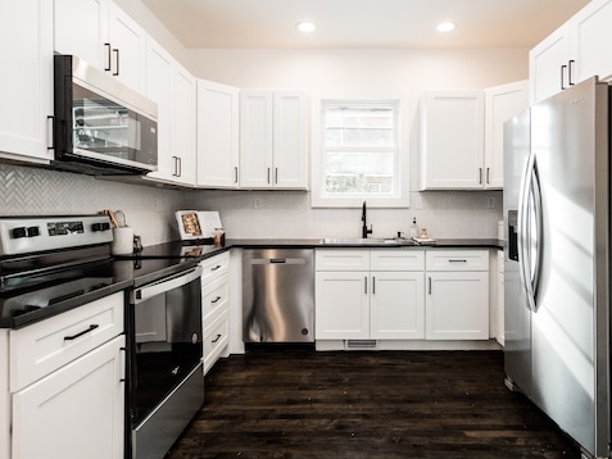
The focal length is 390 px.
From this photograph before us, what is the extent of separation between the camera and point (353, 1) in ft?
9.53

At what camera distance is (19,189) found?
6.48 feet

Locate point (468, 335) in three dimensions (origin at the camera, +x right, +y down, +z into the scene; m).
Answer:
(1.39, 0.89, 3.19)

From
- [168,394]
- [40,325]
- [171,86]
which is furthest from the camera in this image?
[171,86]

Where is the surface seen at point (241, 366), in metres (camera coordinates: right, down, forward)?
(-0.49, 1.06, 3.10)

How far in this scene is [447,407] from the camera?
233 cm

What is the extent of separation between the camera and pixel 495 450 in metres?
1.90

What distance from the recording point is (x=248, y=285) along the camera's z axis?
11.0ft

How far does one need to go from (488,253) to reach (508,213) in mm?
851

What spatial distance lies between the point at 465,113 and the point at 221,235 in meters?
2.46

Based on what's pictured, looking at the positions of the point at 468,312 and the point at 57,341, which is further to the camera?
the point at 468,312

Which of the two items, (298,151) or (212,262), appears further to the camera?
(298,151)

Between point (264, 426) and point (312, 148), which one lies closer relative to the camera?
point (264, 426)

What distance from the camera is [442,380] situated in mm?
2705

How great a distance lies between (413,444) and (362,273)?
1460 mm

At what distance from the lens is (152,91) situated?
2575 millimetres

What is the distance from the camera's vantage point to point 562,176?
69.9 inches

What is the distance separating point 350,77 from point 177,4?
64.4 inches

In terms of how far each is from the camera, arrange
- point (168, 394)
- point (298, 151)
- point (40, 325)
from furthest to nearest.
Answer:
point (298, 151) > point (168, 394) > point (40, 325)

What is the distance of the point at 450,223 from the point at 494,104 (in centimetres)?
117

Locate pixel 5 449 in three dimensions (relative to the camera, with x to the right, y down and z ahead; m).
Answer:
(-0.82, 0.60, 1.16)

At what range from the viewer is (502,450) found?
189 cm

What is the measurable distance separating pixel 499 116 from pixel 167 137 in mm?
2748
